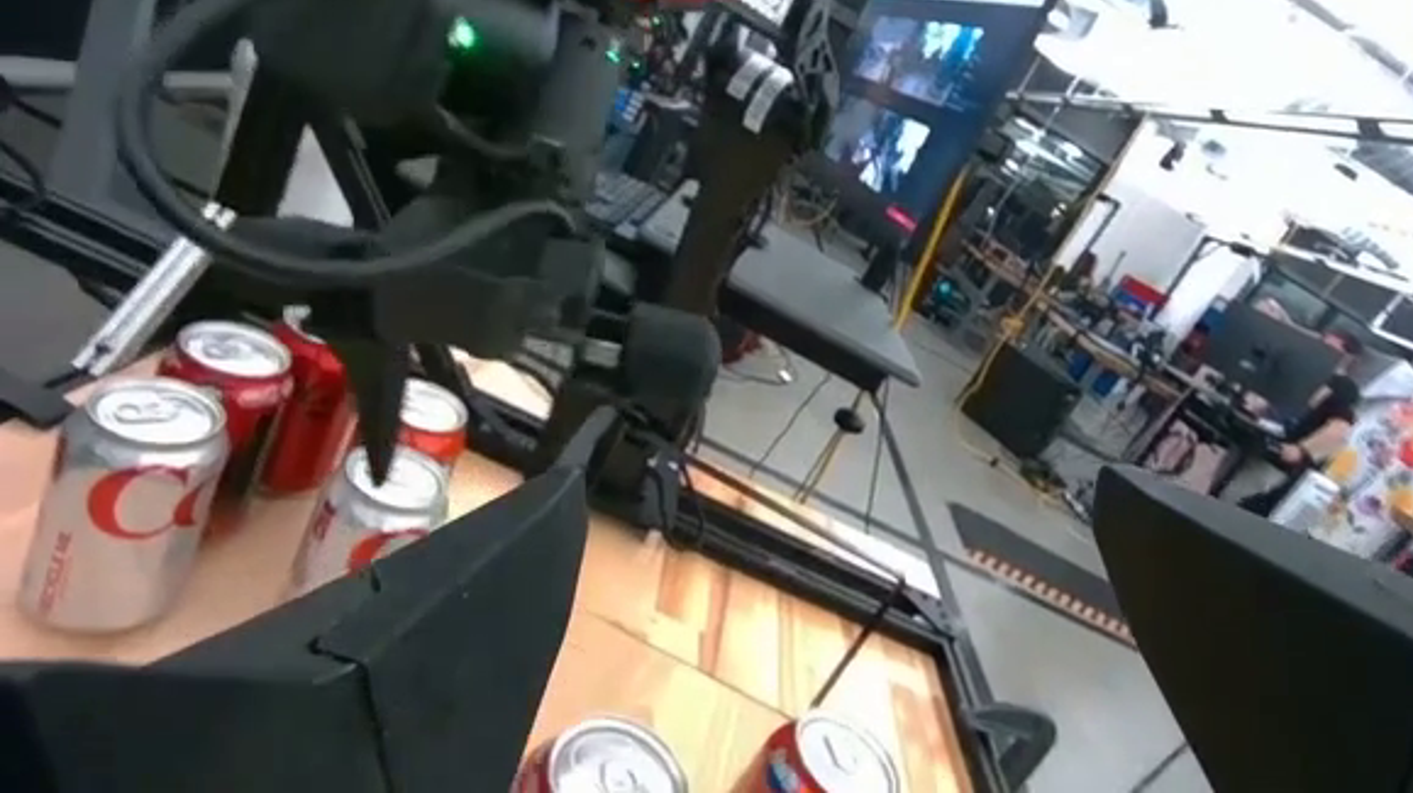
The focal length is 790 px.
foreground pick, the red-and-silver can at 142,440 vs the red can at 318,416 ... the red-and-silver can
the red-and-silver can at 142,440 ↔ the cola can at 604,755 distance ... 0.266 meters
